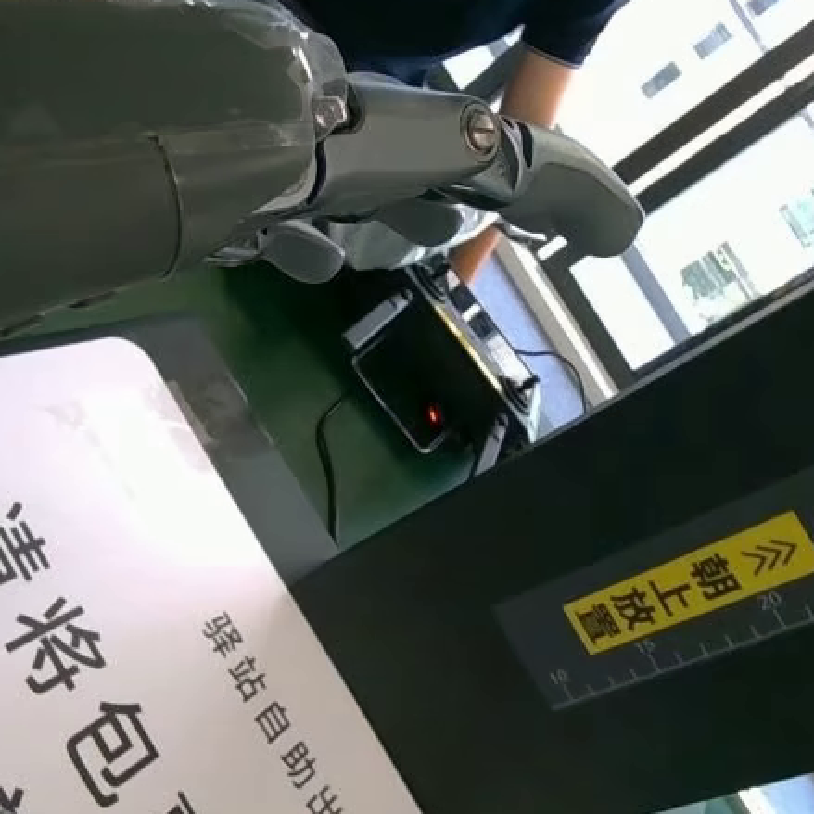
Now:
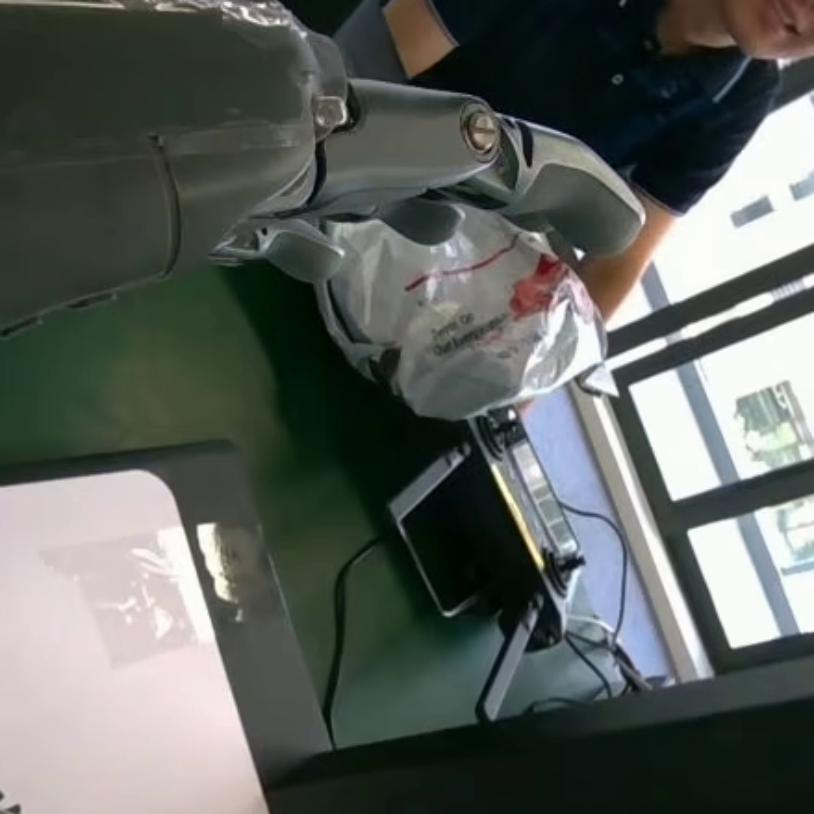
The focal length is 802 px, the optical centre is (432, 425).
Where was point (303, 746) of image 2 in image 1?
[316, 557]
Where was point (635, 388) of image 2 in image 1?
[575, 269]
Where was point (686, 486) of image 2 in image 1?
[642, 354]
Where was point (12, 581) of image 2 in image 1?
[26, 434]
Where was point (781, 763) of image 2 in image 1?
[700, 416]
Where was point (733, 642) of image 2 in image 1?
hidden
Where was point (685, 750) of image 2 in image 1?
[624, 432]
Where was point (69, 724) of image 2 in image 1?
[106, 544]
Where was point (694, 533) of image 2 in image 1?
hidden
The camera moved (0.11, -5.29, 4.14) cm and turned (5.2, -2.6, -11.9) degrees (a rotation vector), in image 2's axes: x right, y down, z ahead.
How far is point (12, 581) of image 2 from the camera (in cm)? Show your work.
Match in image 1: (26, 434)
Lens distortion: small
With the camera's turn undone = (26, 434) rotated by (-5.2, 2.6, 11.9) degrees = (70, 427)
Parallax in y = 427 − 581 = -154 px
Pixels from centre = 427 − 425 = 2 px
Depth = (focal length × move down − pixels from centre × move ahead) / parallax = (802 × (-5.29) − 2 × 4.14) / (-154) = (-4242.58 − 8.28) / (-154) = -4250.86 / (-154) = 27.6 cm
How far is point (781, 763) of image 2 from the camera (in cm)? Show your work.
Match in image 1: (700, 416)
Lens distortion: small
With the camera's turn undone = (700, 416) rotated by (-5.2, 2.6, 11.9) degrees = (731, 550)
Parallax in y = 550 − 763 = -213 px
Pixels from centre = 550 − 425 = 125 px
Depth = (focal length × move down − pixels from centre × move ahead) / parallax = (802 × (-5.29) − 125 × 4.14) / (-213) = (-4242.58 − 517.5) / (-213) = -4760.08 / (-213) = 22.3 cm
